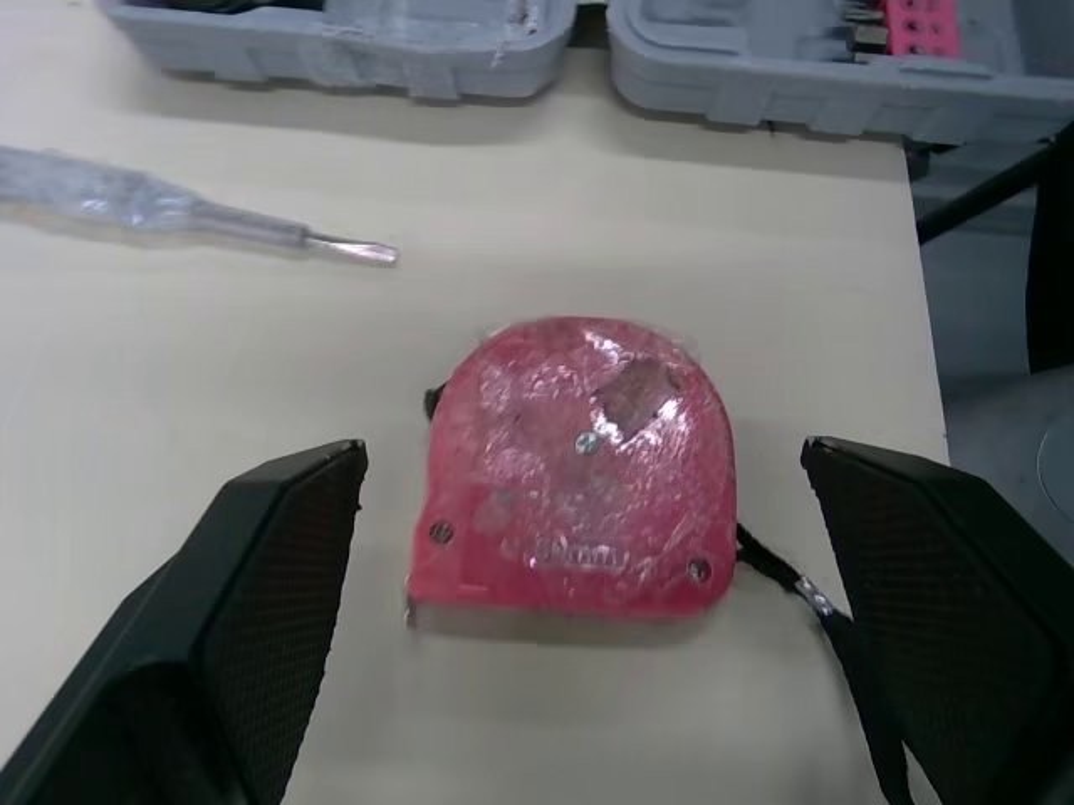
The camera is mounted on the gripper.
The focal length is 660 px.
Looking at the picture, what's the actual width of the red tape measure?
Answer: About 5.8cm across.
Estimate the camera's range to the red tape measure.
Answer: About 12.4cm from the camera.
